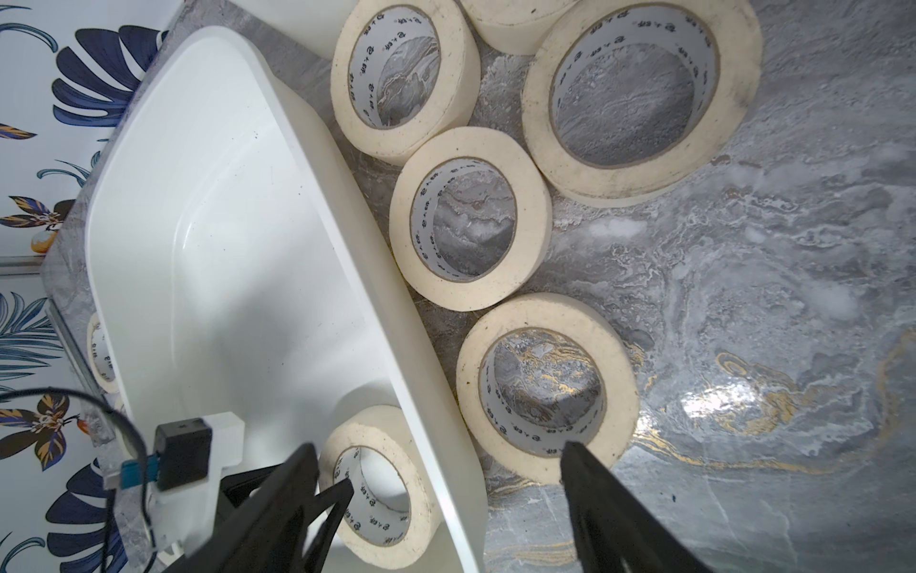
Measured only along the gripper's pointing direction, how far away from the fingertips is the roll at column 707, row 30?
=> 5.3 inches.
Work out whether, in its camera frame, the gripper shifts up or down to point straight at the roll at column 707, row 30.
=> Up.
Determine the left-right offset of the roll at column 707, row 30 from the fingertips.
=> 5.2 inches to the right.
